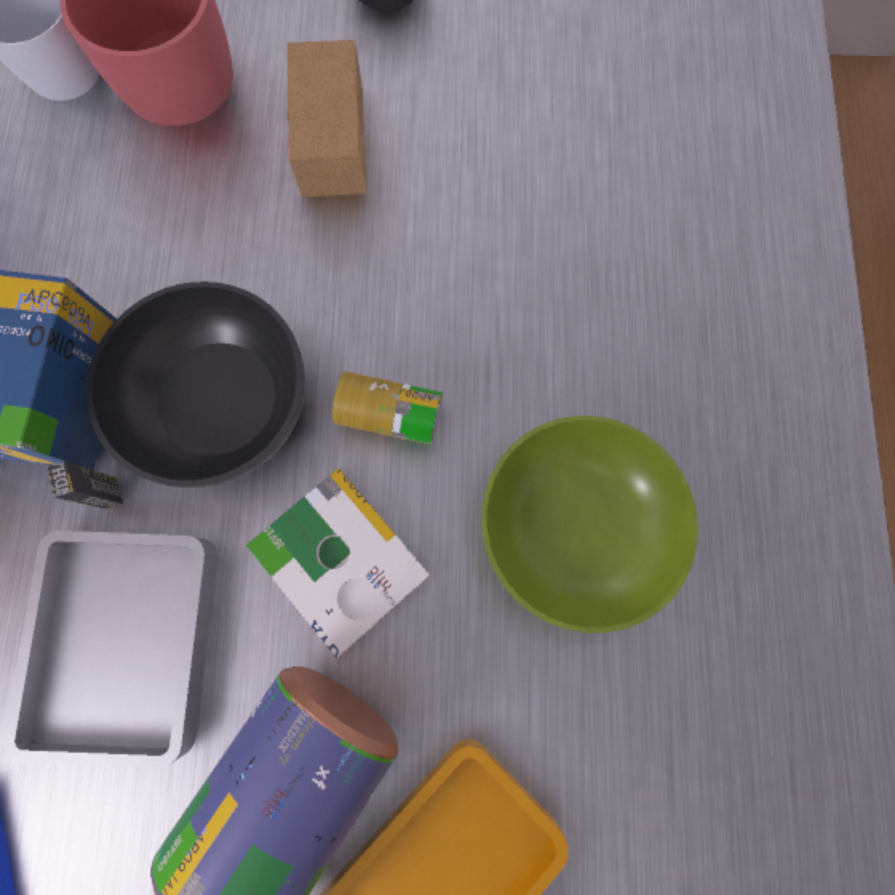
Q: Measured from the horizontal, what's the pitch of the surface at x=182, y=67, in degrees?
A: 89
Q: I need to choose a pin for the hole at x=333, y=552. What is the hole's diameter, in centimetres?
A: 2.0
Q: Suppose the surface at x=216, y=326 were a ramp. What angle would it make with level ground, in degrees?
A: 39
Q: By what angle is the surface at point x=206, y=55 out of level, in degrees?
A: 88
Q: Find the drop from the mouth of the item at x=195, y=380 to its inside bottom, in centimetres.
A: 3.5
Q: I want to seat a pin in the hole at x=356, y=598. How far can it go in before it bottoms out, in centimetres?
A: 0.5
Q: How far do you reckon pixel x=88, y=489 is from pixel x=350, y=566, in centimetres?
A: 15.1
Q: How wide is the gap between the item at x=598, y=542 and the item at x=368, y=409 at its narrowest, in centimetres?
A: 4.2
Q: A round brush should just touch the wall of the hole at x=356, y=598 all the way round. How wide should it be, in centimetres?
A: 2.3
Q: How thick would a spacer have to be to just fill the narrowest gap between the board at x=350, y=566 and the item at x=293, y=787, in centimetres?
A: 1.1
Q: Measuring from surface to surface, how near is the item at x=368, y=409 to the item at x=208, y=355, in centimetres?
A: 1.8
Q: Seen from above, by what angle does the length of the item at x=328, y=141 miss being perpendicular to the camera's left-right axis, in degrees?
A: 7
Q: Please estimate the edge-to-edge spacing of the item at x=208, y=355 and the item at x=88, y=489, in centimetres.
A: 1.5
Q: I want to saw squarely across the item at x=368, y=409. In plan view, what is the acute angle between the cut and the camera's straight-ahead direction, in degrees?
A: 12
